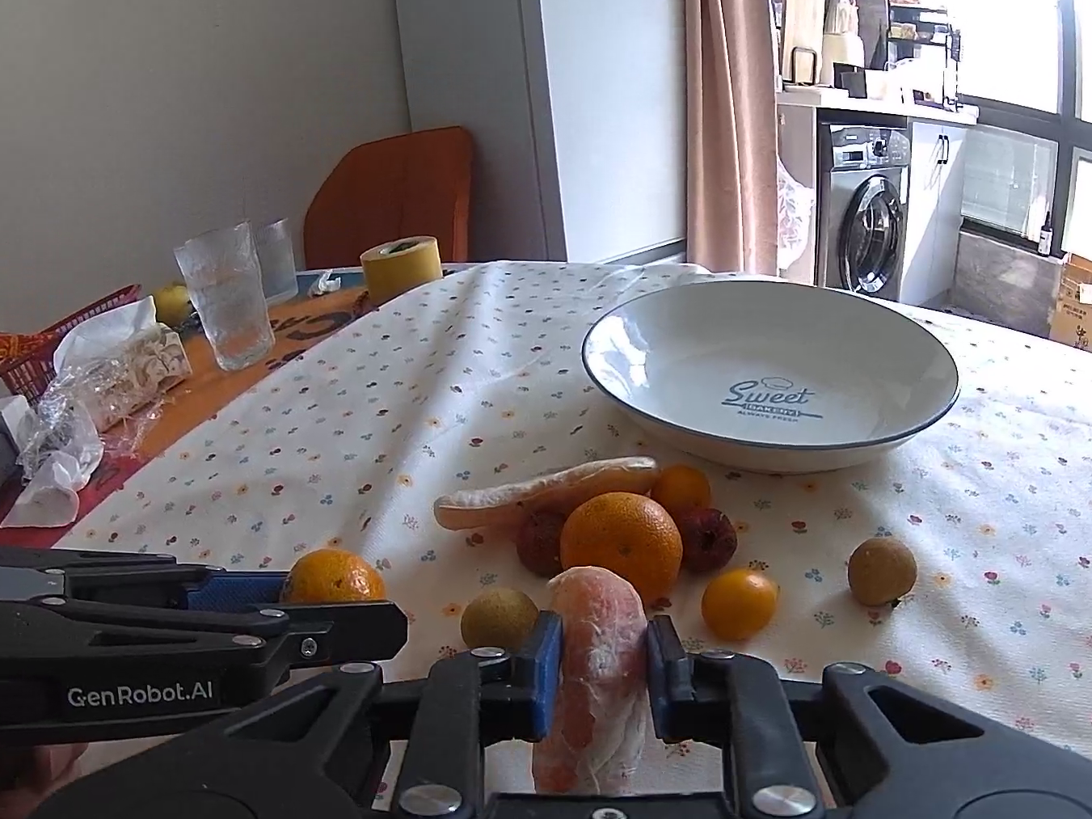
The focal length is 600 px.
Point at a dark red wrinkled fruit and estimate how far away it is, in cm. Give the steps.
Location: (539, 536)
Endpoints: (538, 575), (541, 511)
Size in pixels = sqrt((541 - 538)^2 + (575 - 511)^2) = 64 px
True size ≈ 2.5 cm
Distance = focal length * true size / size in pixels = 600 * 2.5 / 64 = 23.4 cm
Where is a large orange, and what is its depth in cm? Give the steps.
Location: (624, 533)
Endpoints: (569, 516), (679, 566)
Size in pixels = sqrt((679 - 569)^2 + (566 - 516)^2) = 121 px
True size ≈ 4.3 cm
Distance = focal length * true size / size in pixels = 600 * 4.3 / 121 = 21.3 cm
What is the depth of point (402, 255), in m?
0.526
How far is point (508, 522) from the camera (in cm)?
26.5
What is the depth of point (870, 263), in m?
1.752
